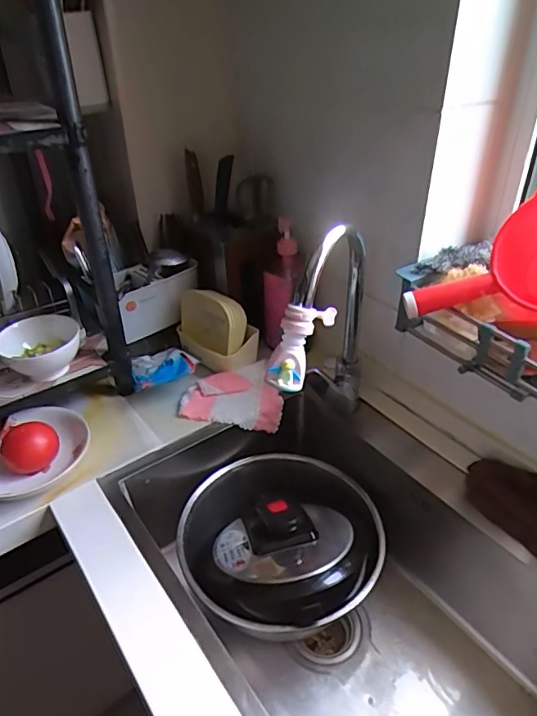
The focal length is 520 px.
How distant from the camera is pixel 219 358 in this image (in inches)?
36.43

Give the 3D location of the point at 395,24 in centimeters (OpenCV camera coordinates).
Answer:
(25.1, -65.7, 101.6)

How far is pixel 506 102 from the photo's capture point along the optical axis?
28.33 inches

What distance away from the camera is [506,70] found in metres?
0.695

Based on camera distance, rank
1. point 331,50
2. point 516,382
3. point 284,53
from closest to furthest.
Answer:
1. point 516,382
2. point 284,53
3. point 331,50

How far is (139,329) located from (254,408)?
0.936 feet

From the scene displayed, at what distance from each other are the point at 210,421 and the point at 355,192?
0.647 metres

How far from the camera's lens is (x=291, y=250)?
3.129 feet

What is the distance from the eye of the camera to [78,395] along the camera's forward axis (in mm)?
910

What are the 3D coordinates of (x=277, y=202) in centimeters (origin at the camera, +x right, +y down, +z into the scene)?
(1.7, -31.0, 103.1)

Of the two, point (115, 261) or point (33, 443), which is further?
point (115, 261)

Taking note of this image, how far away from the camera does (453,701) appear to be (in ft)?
2.296

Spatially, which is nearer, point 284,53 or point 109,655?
point 284,53

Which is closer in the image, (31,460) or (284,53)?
(31,460)

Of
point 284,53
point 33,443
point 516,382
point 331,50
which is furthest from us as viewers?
point 331,50

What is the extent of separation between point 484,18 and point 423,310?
373 millimetres

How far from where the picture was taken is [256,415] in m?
0.877

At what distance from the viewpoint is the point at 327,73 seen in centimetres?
95.7

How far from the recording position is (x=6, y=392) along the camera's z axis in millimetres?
805

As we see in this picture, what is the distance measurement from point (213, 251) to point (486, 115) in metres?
0.495

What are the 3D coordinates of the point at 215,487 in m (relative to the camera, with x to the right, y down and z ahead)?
(-0.090, 0.221, 0.879)

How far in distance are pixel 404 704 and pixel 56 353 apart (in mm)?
704

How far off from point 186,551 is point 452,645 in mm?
420
